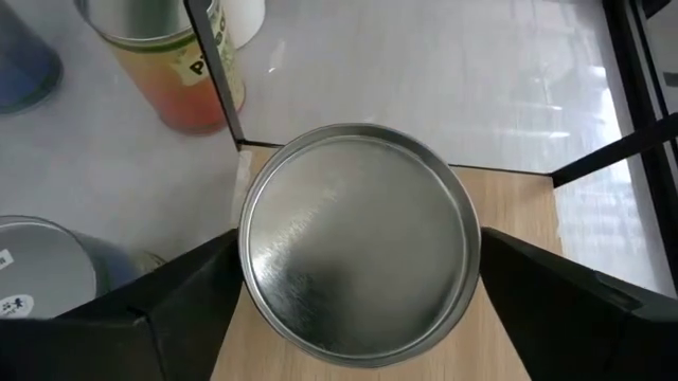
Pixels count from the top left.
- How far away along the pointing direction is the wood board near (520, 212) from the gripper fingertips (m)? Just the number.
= 0.096
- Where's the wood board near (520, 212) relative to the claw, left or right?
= right
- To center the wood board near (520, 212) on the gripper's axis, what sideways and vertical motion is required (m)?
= 0.102 right, 0.030 down
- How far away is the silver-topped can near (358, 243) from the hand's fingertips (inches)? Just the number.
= 0.4
